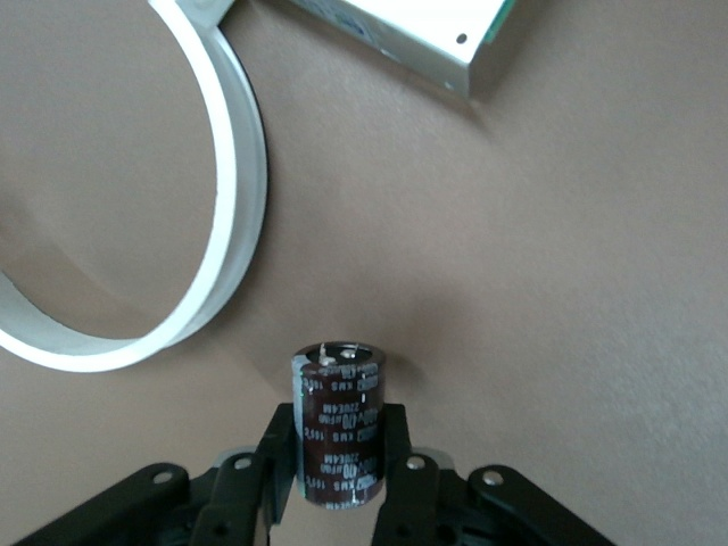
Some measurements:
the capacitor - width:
27mm
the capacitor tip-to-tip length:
53mm
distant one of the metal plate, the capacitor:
the capacitor
